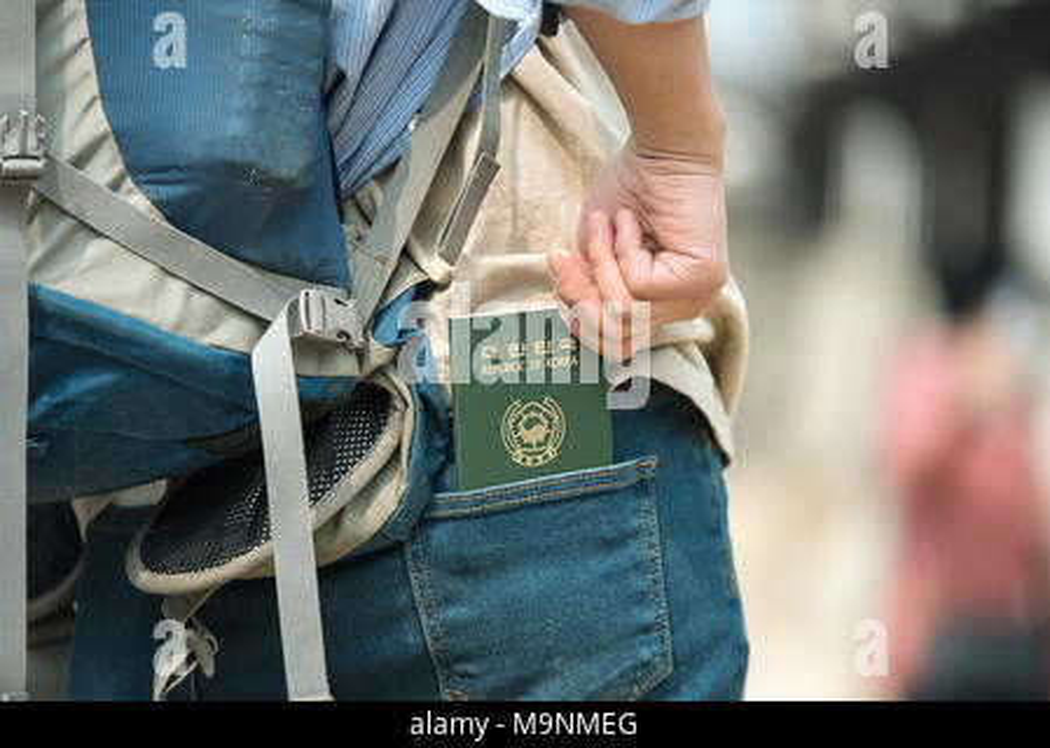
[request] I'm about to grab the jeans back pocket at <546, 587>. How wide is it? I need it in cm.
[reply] 14.4 cm
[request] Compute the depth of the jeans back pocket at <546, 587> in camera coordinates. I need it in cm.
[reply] 122.6 cm
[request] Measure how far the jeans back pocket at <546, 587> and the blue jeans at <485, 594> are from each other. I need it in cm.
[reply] 3.6 cm
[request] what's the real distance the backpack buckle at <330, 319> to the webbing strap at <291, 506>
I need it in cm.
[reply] 10.4 cm
